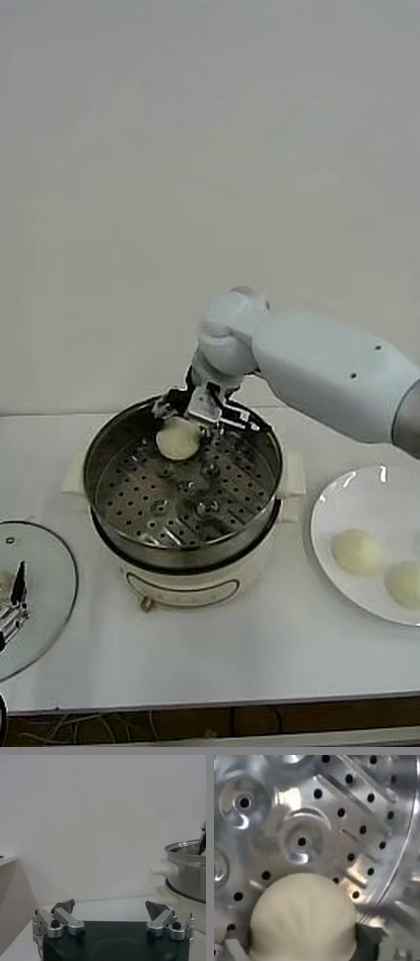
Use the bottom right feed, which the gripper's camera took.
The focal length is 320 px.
the baozi at [303, 918] distance to camera: 226 millimeters.
estimated depth of the spot at pixel [340, 760]: 221 millimeters.
dist the spot at pixel [340, 760] to the baozi at [303, 918]: 112 millimeters.
farther one between the spot at pixel [361, 796] and the spot at pixel [228, 811]: The spot at pixel [361, 796].
deeper of the spot at pixel [413, 928] and the spot at pixel [308, 801]: The spot at pixel [413, 928].
camera depth of the spot at pixel [364, 941]: 214 millimeters.
range to the spot at pixel [340, 934]: 229 millimeters.
